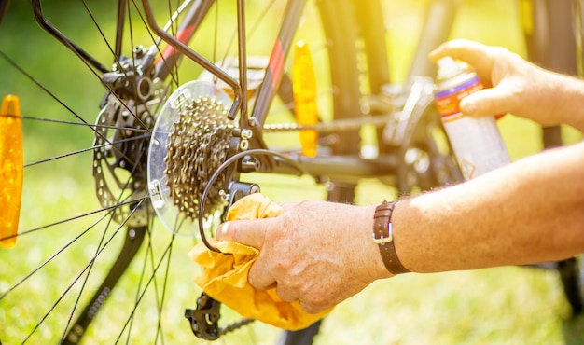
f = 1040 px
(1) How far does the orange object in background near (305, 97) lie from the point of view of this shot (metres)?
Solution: roughly 1.312 metres
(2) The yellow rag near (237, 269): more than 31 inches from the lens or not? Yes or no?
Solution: yes
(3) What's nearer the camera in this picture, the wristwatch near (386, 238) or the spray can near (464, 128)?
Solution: the wristwatch
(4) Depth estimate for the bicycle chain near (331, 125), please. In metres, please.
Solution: roughly 1.475 metres
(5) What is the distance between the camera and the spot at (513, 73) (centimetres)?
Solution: roughly 128.5 centimetres
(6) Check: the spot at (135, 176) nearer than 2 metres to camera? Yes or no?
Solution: yes
